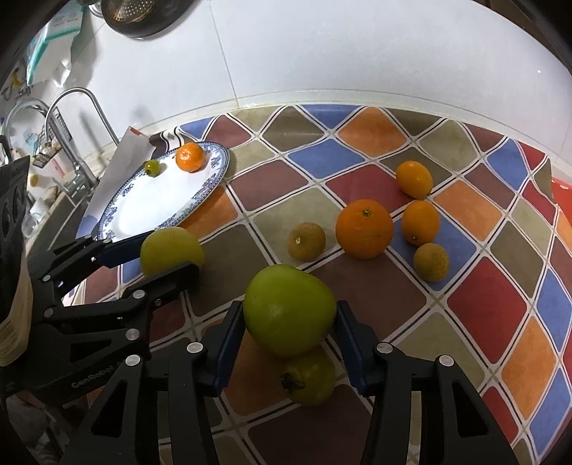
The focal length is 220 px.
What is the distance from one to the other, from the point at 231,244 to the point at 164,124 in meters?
0.348

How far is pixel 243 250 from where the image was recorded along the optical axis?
17.5cm

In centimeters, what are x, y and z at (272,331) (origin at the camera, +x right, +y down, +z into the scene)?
(-0.8, 3.8, 9.3)

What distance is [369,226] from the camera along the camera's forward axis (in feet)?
0.435

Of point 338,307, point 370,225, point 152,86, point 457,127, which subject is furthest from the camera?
point 152,86

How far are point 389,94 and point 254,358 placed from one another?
32.8cm

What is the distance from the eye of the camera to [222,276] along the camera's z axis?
164 millimetres

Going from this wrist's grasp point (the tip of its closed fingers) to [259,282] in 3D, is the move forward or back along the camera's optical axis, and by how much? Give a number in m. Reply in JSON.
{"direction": "back", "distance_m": 0.024}

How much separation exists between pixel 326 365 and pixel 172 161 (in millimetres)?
347

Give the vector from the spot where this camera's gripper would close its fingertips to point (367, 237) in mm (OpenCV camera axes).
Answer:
(48, -42, 4)

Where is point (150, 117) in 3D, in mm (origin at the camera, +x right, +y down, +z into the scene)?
(-284, -264, 328)

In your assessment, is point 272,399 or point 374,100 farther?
point 374,100

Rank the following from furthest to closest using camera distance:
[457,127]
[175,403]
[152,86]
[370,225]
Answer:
[152,86], [457,127], [370,225], [175,403]

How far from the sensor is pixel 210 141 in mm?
313

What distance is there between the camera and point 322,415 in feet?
0.317

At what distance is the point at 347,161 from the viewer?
0.228 meters

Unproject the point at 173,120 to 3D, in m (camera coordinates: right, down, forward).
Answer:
(-0.222, -0.240, 0.328)

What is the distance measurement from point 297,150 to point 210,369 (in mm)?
254

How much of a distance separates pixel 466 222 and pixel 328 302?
0.163m

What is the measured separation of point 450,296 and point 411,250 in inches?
1.87

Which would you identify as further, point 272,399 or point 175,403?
point 272,399

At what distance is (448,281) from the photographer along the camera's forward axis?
13.0 centimetres

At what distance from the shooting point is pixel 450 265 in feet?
0.446

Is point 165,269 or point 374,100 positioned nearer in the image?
point 165,269

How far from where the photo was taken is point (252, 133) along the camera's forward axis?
0.293 metres

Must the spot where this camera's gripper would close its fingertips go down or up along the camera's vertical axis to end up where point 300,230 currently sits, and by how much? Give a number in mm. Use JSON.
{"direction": "up", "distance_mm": 47}

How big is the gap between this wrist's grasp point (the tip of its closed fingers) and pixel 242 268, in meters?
0.055
